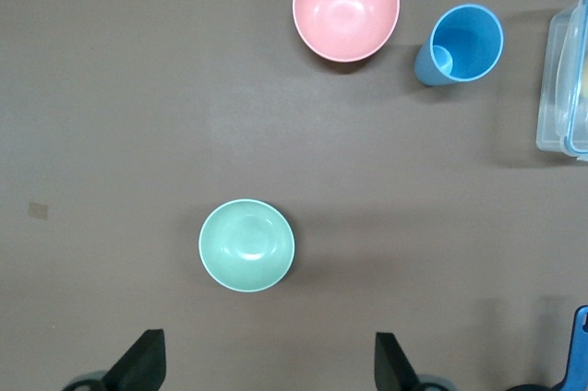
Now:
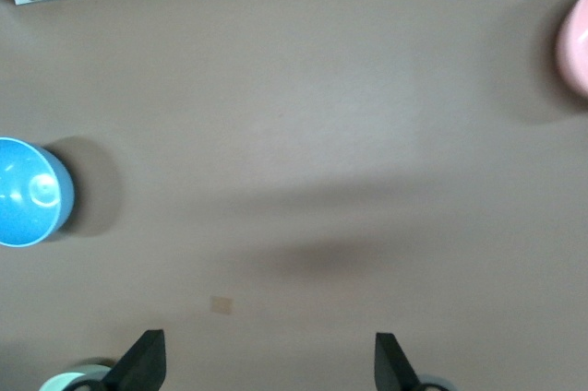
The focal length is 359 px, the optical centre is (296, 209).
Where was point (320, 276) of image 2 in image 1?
[122, 189]
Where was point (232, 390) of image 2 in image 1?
[45, 288]
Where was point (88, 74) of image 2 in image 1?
out of view
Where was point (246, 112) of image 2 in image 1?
[62, 42]
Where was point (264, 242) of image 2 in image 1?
[76, 157]
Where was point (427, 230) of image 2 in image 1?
[208, 156]
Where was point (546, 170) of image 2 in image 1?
[300, 114]
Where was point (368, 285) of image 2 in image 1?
[161, 200]
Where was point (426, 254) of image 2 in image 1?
[206, 176]
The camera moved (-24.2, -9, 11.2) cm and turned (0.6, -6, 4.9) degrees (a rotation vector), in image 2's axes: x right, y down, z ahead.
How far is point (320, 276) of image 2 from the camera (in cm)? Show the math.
Same point in image 1: (122, 189)
Lens distortion: small
With the camera's turn undone = (122, 189) rotated by (-0.6, 6, -4.9) degrees = (165, 206)
Shift in x = 165 − 320 = -155 px
Pixels from centre = 165 − 296 = -131 px
Depth = (focal length × move right − pixels from centre × move ahead) / shift = (359 × (-24.2) − (-131) × 11.2) / (-155) = (-8687.8 − (-1467.2)) / (-155) = -7220.6 / (-155) = 46.6 cm
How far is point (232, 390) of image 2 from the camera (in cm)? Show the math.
Same point in image 1: (45, 288)
Lens distortion: small
With the camera's turn undone = (45, 288) rotated by (-0.6, 6, -4.9) degrees = (104, 305)
Shift in x = 104 − 232 = -128 px
Pixels from centre = 104 − 296 = -192 px
Depth = (focal length × move right − pixels from centre × move ahead) / shift = (359 × (-24.2) − (-192) × 11.2) / (-128) = (-8687.8 − (-2150.4)) / (-128) = -6537.4 / (-128) = 51.1 cm
